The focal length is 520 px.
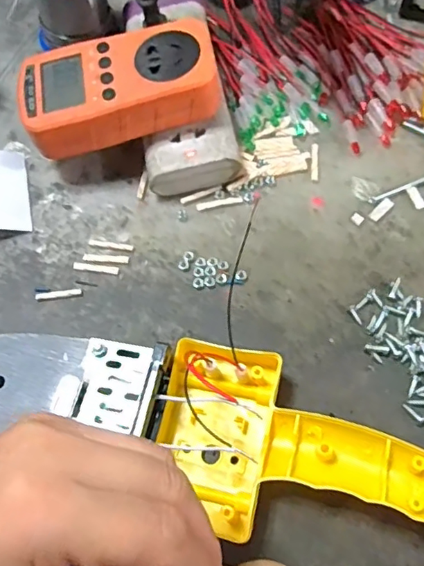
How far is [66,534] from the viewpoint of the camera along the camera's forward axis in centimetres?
13.3

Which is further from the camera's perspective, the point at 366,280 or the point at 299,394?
the point at 366,280

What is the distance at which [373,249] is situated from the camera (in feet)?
1.153

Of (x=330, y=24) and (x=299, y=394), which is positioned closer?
(x=299, y=394)

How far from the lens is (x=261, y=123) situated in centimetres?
39.1

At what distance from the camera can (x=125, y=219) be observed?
14.30 inches

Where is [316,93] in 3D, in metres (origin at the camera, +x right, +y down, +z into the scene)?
(0.078, -0.141, 0.409)

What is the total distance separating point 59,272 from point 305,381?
17.3 centimetres

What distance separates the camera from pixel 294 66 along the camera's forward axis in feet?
1.376

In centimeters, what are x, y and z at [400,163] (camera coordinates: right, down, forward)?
(13.2, -8.3, 38.3)

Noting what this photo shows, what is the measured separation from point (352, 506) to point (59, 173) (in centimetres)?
29.4

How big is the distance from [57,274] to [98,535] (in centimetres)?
23.2

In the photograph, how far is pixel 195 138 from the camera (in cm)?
35.7

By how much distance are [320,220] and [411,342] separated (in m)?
0.102

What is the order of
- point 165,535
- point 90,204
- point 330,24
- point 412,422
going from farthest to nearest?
point 330,24, point 90,204, point 412,422, point 165,535

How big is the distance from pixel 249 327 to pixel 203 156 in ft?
0.385

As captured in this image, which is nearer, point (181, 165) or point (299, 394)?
point (299, 394)

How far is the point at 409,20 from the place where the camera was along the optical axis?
0.444 metres

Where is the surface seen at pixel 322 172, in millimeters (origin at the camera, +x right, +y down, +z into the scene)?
(77, -77, 378)

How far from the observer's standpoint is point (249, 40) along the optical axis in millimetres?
423

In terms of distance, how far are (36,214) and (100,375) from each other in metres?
0.139

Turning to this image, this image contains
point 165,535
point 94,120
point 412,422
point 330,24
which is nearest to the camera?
point 165,535

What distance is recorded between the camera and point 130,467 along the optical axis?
161mm
